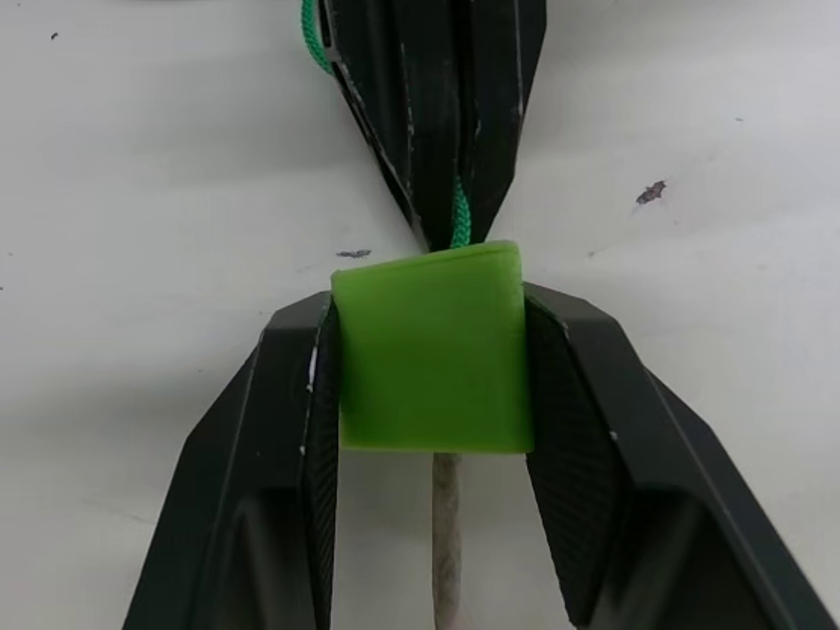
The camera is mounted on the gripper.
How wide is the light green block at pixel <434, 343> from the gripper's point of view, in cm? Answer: 2.6 centimetres
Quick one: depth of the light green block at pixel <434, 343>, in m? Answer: 0.085 metres
